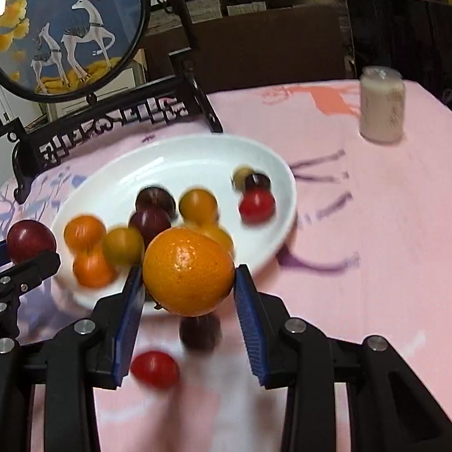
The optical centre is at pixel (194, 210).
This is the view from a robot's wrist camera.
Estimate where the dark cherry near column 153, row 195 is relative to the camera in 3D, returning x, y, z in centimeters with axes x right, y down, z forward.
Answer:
(-3.6, -0.6, 26.4)
